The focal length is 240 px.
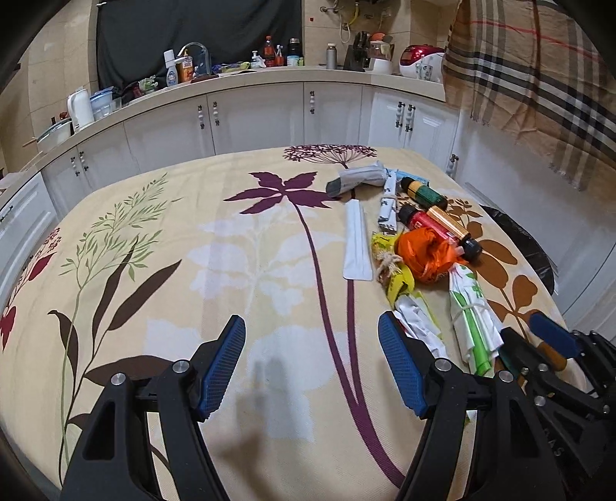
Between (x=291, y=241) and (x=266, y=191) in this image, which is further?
(x=266, y=191)

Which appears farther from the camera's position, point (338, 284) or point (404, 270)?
point (338, 284)

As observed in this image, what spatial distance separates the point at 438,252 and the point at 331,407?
5.17 inches

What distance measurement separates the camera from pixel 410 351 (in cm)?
7.9

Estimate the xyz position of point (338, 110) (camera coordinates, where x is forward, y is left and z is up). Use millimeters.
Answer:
(985, -133, 723)

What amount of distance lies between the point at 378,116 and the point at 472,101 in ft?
2.009

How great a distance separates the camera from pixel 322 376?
127mm

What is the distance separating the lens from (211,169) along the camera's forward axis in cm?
34.5

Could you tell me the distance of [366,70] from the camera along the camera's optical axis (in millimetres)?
1017

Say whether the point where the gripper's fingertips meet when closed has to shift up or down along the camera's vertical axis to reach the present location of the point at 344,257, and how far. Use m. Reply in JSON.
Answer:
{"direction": "up", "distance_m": 0.036}

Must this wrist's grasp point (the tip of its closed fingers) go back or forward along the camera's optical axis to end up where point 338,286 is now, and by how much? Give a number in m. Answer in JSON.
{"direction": "forward", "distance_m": 0.046}

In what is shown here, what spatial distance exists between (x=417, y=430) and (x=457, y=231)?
6.92 inches

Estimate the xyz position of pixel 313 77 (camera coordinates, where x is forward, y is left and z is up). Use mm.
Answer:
(828, -8, 808)

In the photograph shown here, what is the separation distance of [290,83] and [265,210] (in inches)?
37.09

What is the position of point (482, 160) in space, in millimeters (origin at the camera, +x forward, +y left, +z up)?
(508, -498, 283)

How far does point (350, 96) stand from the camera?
0.944 meters

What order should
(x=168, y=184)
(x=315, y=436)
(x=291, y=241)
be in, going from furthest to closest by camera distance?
(x=168, y=184) → (x=291, y=241) → (x=315, y=436)

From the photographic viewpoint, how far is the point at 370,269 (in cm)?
18.7

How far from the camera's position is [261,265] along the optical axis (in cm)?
19.2

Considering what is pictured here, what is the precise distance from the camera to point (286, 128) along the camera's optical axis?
3.276 feet

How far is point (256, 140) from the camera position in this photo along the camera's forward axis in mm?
1000

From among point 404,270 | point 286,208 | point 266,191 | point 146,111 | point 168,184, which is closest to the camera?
point 404,270

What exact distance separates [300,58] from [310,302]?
1683 millimetres

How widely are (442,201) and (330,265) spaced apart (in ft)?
0.501

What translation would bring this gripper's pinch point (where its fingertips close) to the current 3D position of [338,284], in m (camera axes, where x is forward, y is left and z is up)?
(0.048, -0.021, 0.015)

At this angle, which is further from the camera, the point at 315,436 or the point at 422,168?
the point at 422,168

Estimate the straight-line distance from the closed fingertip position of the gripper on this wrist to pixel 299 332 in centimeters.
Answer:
2.4
